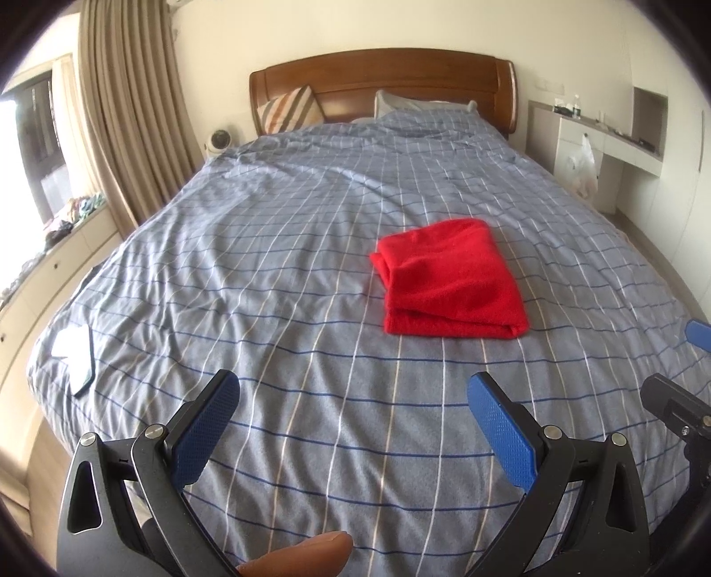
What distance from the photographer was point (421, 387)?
0.847 ft

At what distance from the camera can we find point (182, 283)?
431 mm

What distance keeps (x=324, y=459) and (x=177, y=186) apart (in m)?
2.271

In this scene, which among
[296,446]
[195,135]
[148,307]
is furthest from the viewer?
[195,135]

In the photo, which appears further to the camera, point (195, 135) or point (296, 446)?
point (195, 135)

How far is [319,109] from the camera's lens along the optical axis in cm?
146.8

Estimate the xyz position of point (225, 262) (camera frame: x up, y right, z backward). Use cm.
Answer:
(6.0, -22.9, -46.2)

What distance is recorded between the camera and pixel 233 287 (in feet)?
1.339

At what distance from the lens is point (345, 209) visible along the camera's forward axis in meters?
0.575

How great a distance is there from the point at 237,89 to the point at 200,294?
6.375 feet

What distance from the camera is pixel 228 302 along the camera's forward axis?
387mm

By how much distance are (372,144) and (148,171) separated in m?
1.585

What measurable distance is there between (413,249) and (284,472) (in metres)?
0.346

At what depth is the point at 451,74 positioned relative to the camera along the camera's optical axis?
120.9 centimetres

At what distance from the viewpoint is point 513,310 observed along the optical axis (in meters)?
0.284

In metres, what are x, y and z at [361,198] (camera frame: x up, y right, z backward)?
(0.227, 0.022, -0.618)

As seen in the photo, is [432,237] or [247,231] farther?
[247,231]

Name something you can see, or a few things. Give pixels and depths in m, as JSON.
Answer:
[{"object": "red garment", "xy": [451, 284], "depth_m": 0.309}]
